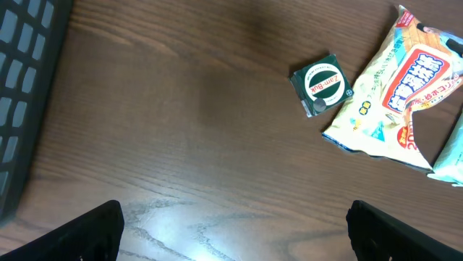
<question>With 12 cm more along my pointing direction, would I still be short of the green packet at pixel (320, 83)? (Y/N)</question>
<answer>Y.</answer>
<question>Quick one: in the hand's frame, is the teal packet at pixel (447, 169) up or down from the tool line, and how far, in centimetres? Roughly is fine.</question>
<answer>Down: 12 cm.</answer>
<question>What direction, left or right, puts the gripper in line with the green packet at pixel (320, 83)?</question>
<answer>Right.</answer>
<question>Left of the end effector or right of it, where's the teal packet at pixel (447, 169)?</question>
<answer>Right.</answer>
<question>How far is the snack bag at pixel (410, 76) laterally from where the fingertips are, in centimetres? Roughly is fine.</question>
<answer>Right: 22 cm.</answer>
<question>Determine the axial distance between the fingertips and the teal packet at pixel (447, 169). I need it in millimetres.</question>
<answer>206 mm.</answer>
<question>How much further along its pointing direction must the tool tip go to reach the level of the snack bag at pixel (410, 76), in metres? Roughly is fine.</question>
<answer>0.22 m.</answer>
